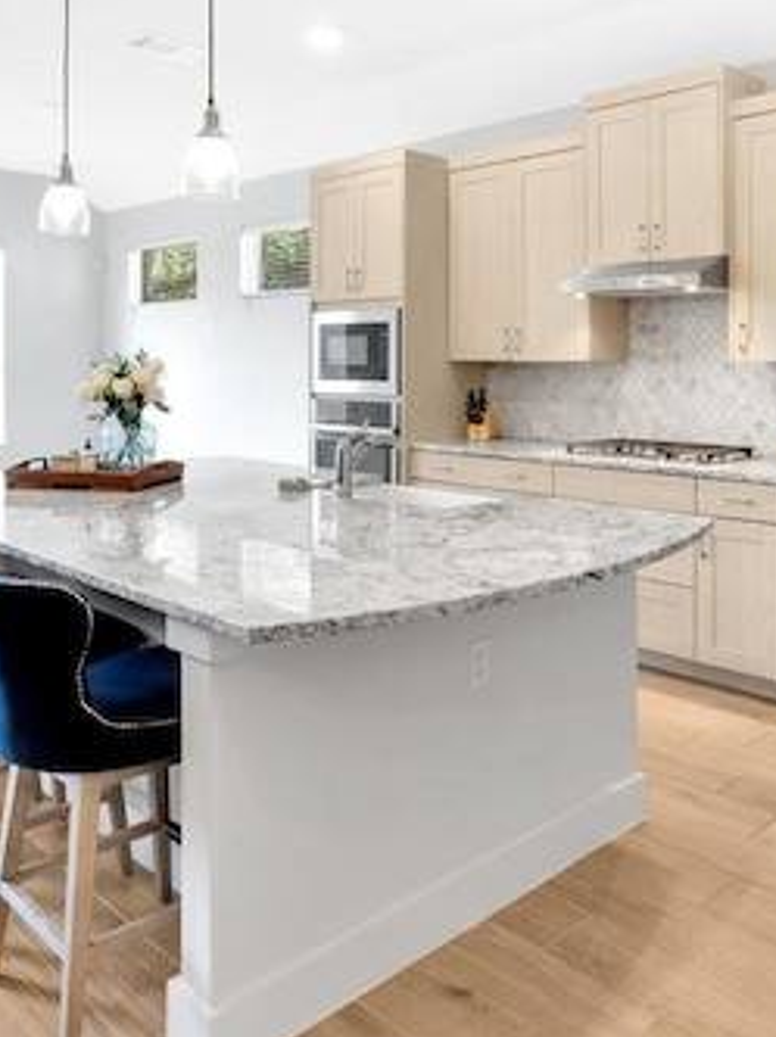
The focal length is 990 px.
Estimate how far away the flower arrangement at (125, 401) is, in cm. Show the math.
Endpoints: (125, 353), (125, 469)
Actual size: about 39.0 cm
Apparent size = 469 - 353 = 116 px
Depth = focal length * actual size / apparent size = 990 * 39.0 / 116 = 332.8 cm
